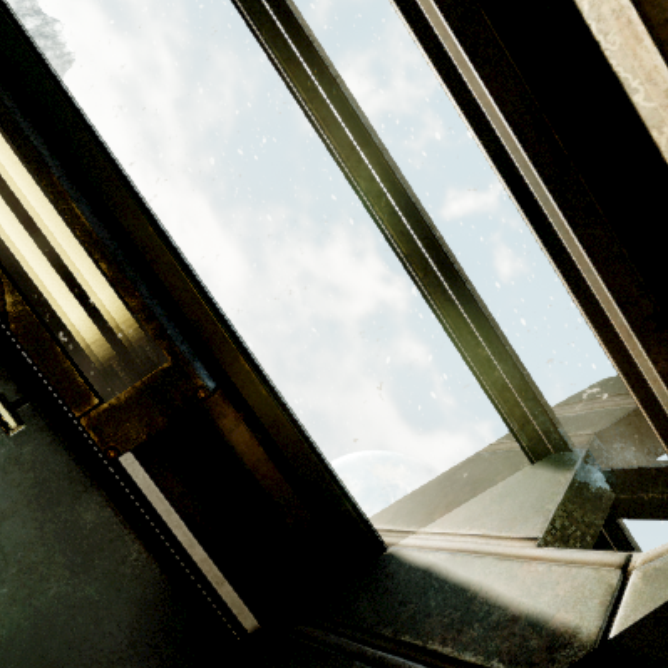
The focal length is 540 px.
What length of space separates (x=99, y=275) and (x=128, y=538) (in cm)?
88

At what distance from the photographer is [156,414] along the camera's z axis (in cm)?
171

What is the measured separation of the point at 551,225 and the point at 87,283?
136 cm

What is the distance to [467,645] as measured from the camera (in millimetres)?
1284

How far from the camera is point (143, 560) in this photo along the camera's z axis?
1859 millimetres

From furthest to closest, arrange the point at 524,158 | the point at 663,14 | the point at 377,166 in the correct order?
the point at 377,166, the point at 524,158, the point at 663,14

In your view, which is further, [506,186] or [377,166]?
[377,166]

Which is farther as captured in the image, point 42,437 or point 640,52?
point 42,437

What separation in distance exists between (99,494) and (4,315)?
0.67 m

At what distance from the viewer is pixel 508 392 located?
1.73m

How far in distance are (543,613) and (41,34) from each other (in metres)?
55.4

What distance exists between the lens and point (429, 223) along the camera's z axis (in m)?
1.61

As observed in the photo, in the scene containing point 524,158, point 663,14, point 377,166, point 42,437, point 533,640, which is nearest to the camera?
point 663,14

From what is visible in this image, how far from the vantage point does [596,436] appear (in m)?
1.71

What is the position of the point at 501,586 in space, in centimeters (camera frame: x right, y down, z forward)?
(43, 64, 138)

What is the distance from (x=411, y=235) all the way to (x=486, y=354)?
0.45m

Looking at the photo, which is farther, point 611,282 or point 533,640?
point 611,282

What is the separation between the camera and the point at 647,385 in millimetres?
1409

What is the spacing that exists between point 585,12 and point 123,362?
1596 millimetres

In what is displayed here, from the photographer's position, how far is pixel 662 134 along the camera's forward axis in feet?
3.55

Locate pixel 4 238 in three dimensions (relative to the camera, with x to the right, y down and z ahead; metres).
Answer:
(-1.00, -0.29, 1.66)

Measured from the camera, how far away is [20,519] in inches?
67.2

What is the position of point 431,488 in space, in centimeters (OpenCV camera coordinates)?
(38, 59, 206)
